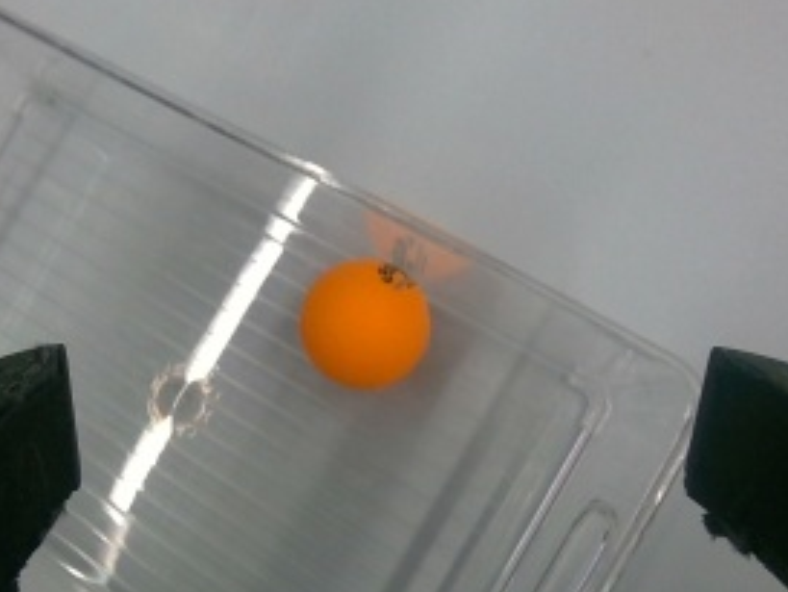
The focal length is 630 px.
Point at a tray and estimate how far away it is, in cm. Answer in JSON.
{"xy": [7, 197], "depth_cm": 25.7}
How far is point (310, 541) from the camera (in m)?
0.22
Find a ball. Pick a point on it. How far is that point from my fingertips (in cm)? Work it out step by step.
Where the fingertips would meet: pixel (379, 368), depth ≈ 11.4 cm
Ball: pixel (365, 324), depth ≈ 18.2 cm
Forward = object depth - fingertip depth = 18.2 - 11.4 = 6.8 cm
Right of the fingertips ≈ 0.2 cm
Down from the fingertips ≈ -0.8 cm
Total distance = √(forward² + right² + down²) = √(6.8² + 0.2² + (-0.8)²) = 6.8 cm
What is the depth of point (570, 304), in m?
0.21
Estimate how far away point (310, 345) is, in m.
0.19
